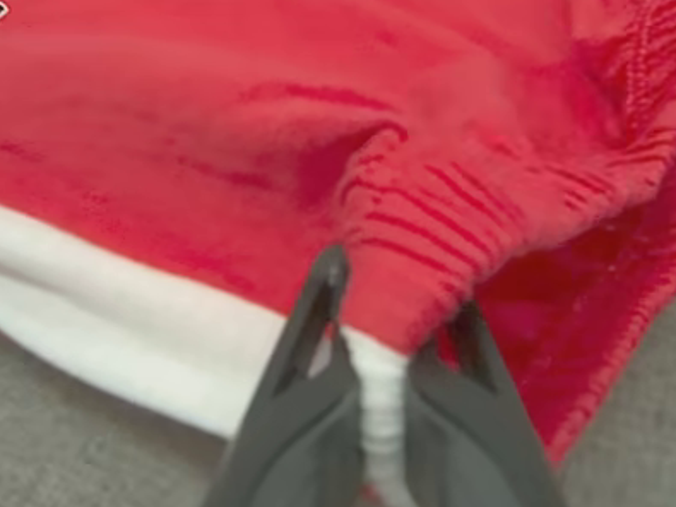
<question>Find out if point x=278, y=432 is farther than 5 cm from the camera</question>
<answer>Yes</answer>
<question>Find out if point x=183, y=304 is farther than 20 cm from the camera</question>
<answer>No</answer>
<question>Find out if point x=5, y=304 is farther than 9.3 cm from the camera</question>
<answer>Yes</answer>
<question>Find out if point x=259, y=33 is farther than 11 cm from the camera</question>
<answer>Yes</answer>
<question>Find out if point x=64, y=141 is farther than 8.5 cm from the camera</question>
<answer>Yes</answer>
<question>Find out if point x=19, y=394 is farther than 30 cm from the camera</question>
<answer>No</answer>
